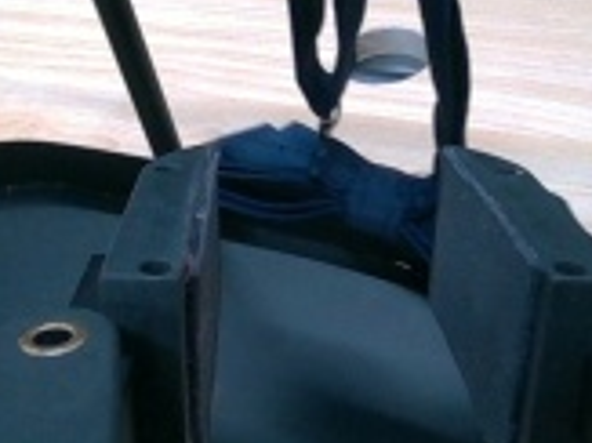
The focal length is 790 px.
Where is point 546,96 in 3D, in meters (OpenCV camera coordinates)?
(0.115, -0.058, 0.365)

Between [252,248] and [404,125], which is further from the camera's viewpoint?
[404,125]

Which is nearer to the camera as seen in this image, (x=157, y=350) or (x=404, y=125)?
(x=157, y=350)

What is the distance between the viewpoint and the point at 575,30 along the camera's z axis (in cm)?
39.2

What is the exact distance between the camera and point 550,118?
1.164 ft

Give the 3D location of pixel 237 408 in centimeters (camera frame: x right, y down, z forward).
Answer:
(-2.0, 6.5, 27.8)

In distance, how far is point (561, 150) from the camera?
1.115 ft

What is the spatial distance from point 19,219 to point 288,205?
0.618ft

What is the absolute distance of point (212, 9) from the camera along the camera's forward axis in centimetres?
46.7

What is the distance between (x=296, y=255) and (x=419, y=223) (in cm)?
11.0

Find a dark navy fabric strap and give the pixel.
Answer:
(448, 38)

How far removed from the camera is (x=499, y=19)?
0.410 meters

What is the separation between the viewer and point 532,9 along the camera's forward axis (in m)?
0.411

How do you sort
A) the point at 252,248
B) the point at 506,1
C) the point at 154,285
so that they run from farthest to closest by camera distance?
1. the point at 506,1
2. the point at 252,248
3. the point at 154,285

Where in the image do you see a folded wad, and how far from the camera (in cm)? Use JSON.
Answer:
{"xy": [314, 187], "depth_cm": 21.8}

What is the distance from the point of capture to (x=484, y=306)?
0.291 ft

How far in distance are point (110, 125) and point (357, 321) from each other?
186 millimetres

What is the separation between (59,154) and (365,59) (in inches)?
6.72

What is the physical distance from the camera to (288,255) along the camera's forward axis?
32.1cm
